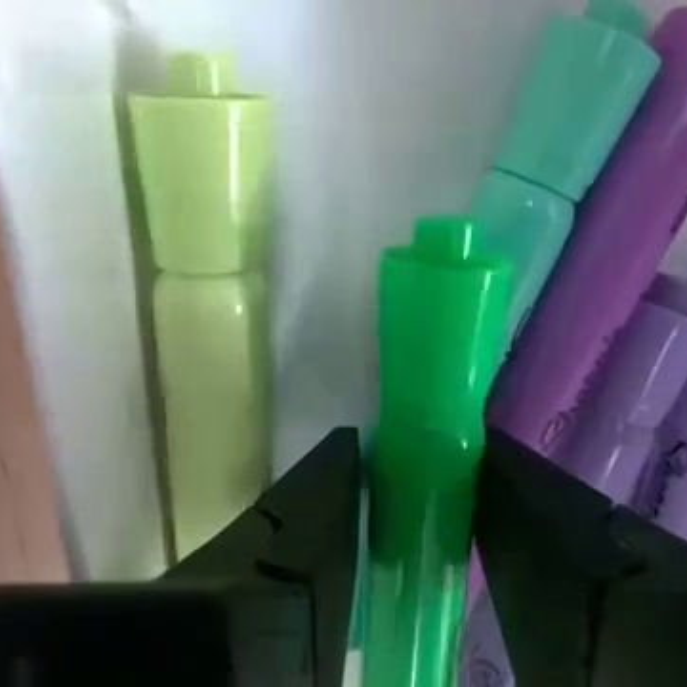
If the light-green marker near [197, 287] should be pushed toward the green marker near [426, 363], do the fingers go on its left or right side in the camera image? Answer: Left.
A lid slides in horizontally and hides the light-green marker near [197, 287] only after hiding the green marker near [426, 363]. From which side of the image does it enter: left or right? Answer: Right.
